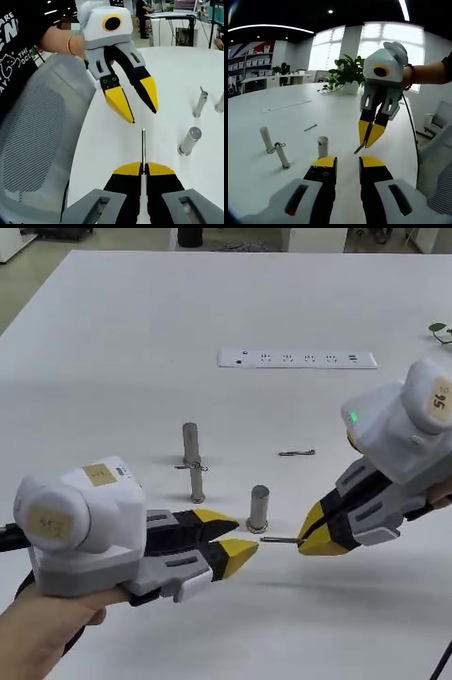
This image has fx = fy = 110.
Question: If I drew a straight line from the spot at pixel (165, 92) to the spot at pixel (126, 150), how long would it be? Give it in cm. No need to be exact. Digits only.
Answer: 17

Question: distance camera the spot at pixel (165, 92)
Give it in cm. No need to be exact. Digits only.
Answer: 25

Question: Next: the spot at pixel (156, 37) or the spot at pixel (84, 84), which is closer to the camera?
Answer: spot at pixel (84, 84)

